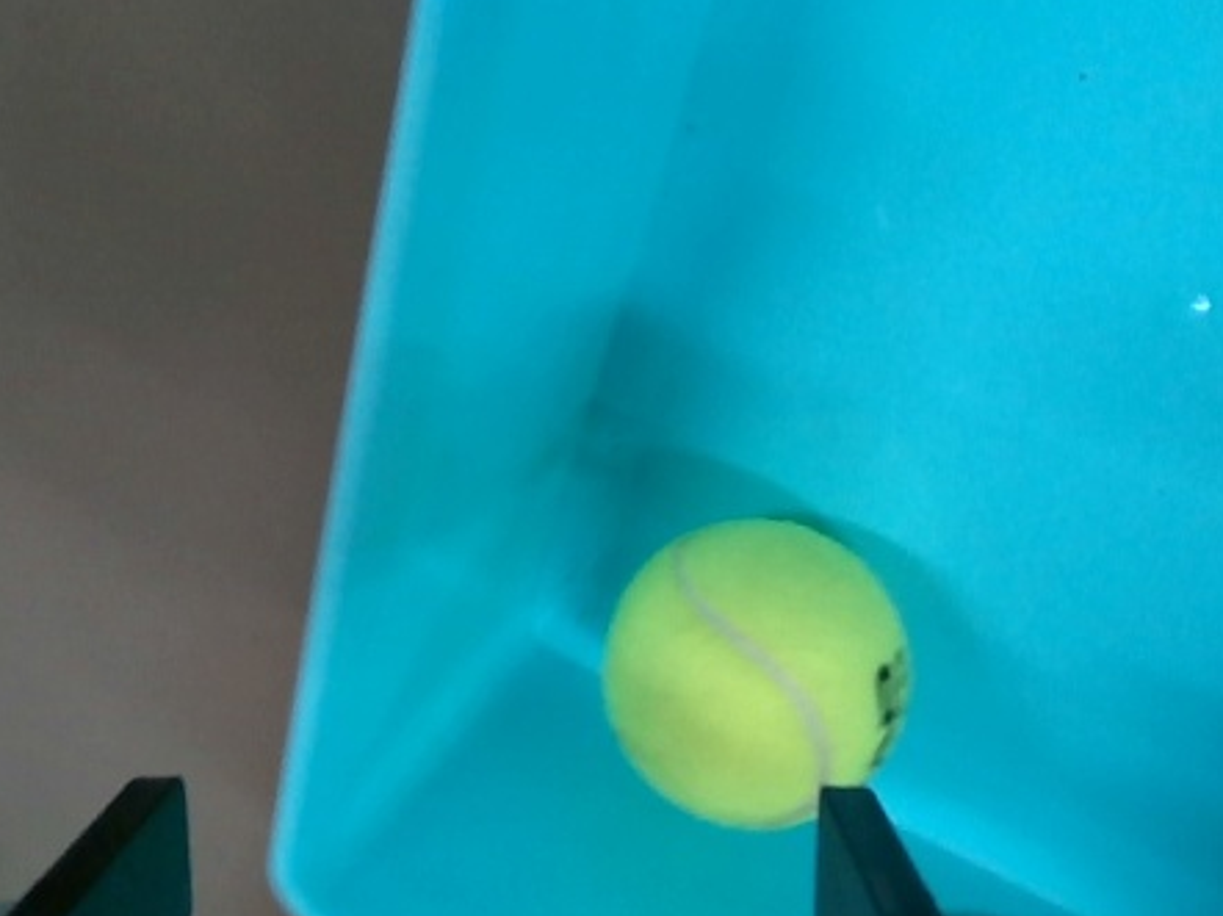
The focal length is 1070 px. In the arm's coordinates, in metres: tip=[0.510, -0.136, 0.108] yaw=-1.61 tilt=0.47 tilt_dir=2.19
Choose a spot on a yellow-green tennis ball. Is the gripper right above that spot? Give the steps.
Yellow-green tennis ball: at (756, 643)
Spot straight below the gripper: (643, 599)
Error right in the image ≈ 0.026 m
Error up in the image ≈ 0.002 m
Image right, in the arm's axes = (cos(yaw), sin(yaw)) = (cos(-1.61), sin(-1.61)) = (-0.039, -0.999)
Image up, in the arm's axes = (-sin(yaw), cos(yaw)) = (0.999, -0.039)
Move = error right · image right + error up · image up = 0.026 · (-0.039, -0.999) + 0.002 · (0.999, -0.039) = (0.001, -0.026) m
Goal = tip + move = (0.510, -0.136) + (0.001, -0.026) = (0.511, -0.162) m
Distance to move = √(0.001² + (-0.026)²) = 0.026 m
Lined up (within 0.02 m)? 0.026 ≥ 0.02, so no
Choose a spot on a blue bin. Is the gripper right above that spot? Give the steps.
Blue bin: at (928, 153)
Spot straight below the gripper: (643, 599)
Error right in the image ≈ 0.043 m
Error up in the image ≈ 0.085 m
Image right, in the arm's axes = (cos(yaw), sin(yaw)) = (cos(-1.61), sin(-1.61)) = (-0.039, -0.999)
Image up, in the arm's axes = (-sin(yaw), cos(yaw)) = (0.999, -0.039)
Move = error right · image right + error up · image up = 0.043 · (-0.039, -0.999) + 0.085 · (0.999, -0.039) = (0.083, -0.046) m
Goal = tip + move = (0.510, -0.136) + (0.083, -0.046) = (0.593, -0.182) m
Distance to move = √(0.083² + (-0.046)²) = 0.095 m
Lined up (within 0.02 m)? 0.095 ≥ 0.02, so no
